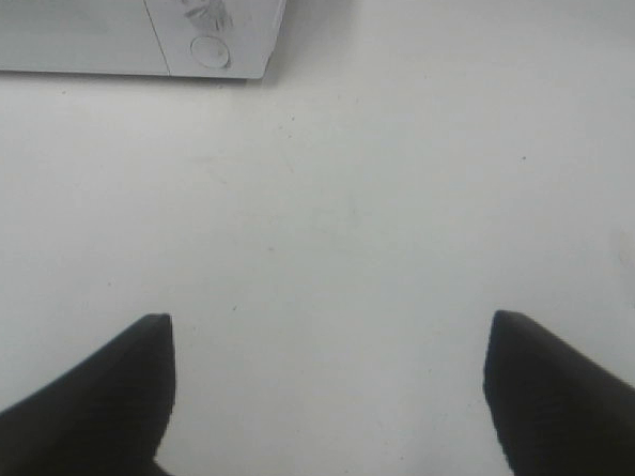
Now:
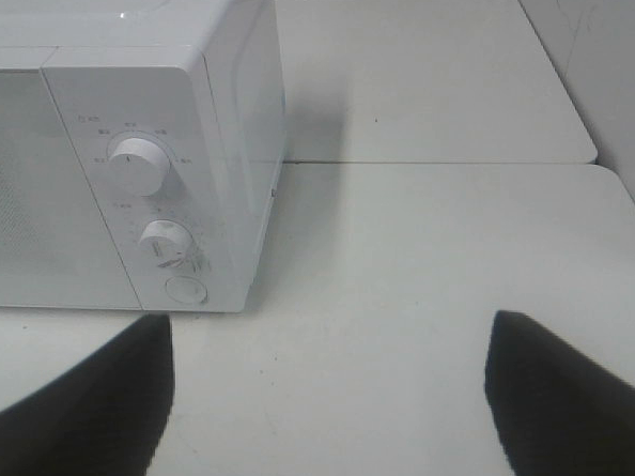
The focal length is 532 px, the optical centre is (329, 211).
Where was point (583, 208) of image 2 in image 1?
out of view
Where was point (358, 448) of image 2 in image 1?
[366, 182]
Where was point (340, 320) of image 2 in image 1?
[353, 90]
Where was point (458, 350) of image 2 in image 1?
[461, 113]
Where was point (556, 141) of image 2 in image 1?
out of view
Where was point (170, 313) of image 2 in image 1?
[196, 81]
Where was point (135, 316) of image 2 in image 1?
[163, 82]
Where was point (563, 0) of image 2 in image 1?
out of view
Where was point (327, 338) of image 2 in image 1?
[341, 103]
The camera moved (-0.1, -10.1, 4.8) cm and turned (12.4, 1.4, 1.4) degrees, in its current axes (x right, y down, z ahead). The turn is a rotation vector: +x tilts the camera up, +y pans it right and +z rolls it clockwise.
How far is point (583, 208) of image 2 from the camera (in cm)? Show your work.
Match in image 1: out of view, so can't triangulate
Estimated depth ≈ 57.9 cm
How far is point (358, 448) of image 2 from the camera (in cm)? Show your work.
Match in image 1: (366, 182)
Lens distortion: small
Without the rotation = (366, 182) rotated by (-12.4, -1.4, -1.4) degrees = (354, 297)
Shift in y = 297 − 448 = -151 px
Pixels from centre = 297 − 211 = 86 px
Depth = (focal length × move down − pixels from centre × move ahead) / shift = (532 × (-10.1) − 86 × 4.8) / (-151) = (-5373.2 − 412.8) / (-151) = -5786 / (-151) = 38.3 cm
